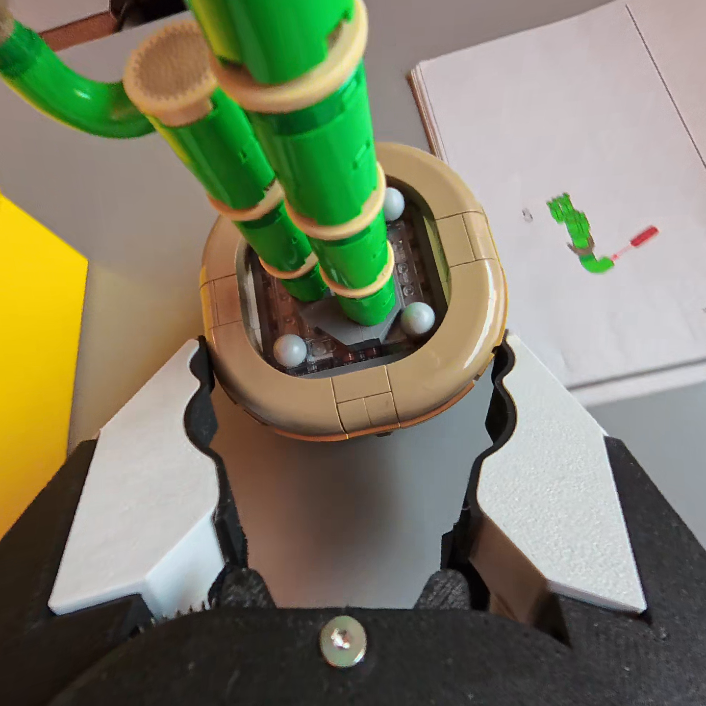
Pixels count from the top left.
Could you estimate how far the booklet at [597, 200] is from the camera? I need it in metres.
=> 0.168 metres
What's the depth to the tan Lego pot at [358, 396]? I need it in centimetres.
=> 11.1 centimetres
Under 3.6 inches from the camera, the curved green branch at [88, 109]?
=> Yes
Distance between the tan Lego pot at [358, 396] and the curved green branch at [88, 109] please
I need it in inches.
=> 3.2 inches
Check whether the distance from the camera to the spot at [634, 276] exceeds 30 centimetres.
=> No
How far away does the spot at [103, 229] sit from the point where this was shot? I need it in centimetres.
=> 21.1 centimetres
